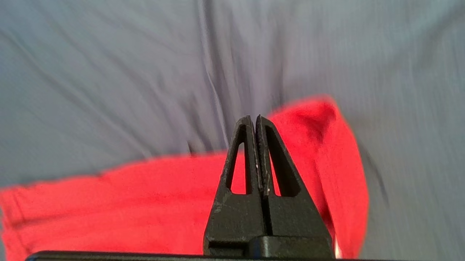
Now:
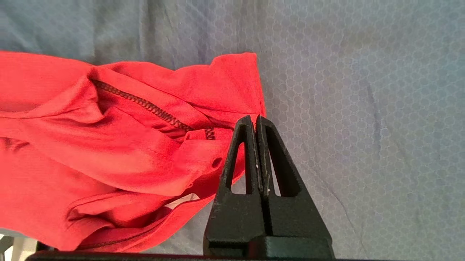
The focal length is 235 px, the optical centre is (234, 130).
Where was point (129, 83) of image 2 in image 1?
[211, 183]
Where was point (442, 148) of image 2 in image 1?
[454, 209]
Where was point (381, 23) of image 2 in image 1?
[372, 124]
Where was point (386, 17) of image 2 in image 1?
[375, 120]
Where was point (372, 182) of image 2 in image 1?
[401, 243]
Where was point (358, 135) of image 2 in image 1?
[377, 204]
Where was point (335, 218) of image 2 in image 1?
out of view
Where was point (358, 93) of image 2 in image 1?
[369, 172]
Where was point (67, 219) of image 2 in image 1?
out of view
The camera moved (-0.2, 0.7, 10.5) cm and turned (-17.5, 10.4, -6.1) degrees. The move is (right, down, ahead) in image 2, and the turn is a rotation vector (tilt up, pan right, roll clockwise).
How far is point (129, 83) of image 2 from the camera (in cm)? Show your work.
In image 1: (211, 183)
Lens distortion: small
Without the rotation = (211, 183) rotated by (17.5, -10.4, 6.1) degrees = (166, 106)
Parallax in x = 166 - 129 = 37 px
Pixels from centre = 166 - 234 = -68 px
Depth = (focal length · move right - pixels from centre · move ahead) / parallax = (235 · (-0.2) - (-68) · 10.5) / 37 = (-47 - (-714)) / 37 = 667 / 37 = 18.0 cm
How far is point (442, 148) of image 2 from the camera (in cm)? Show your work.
In image 1: (454, 209)
Lens distortion: small
Without the rotation = (454, 209) rotated by (17.5, -10.4, 6.1) degrees = (371, 146)
Parallax in x = 371 - 442 = -71 px
Pixels from centre = 371 - 234 = 137 px
Depth = (focal length · move right - pixels from centre · move ahead) / parallax = (235 · (-0.2) - 137 · 10.5) / (-71) = (-47 - 1438.5) / (-71) = -1485.5 / (-71) = 20.9 cm
